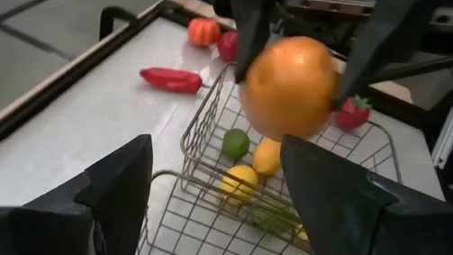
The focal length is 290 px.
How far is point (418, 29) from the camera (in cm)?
16.1
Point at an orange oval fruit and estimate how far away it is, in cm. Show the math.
Pixel: (288, 89)
Edges: (250, 66), (330, 108)
Span in pixels = sqrt((330 - 250)^2 + (108 - 66)^2) = 90 px
Physical span ≈ 5.0 cm
Depth = focal length * physical span / span in pixels = 290 * 5.0 / 90 = 16.1 cm
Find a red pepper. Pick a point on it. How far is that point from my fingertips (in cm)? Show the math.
Where the fingertips would meet: at (217, 149), depth ≈ 11.0 cm
Red pepper: at (167, 78), depth ≈ 57.3 cm
Ahead = object depth - fingertip depth = 57.3 - 11.0 = 46.3 cm
Right of the fingertips ≈ -5.4 cm
Down from the fingertips ≈ -5.8 cm
Total distance = sqrt(ahead^2 + right^2 + down^2) = sqrt(46.3^2 + (-5.4)^2 + (-5.8)^2) = 47.0 cm
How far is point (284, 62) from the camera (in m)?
0.15
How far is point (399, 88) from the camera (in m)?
0.82
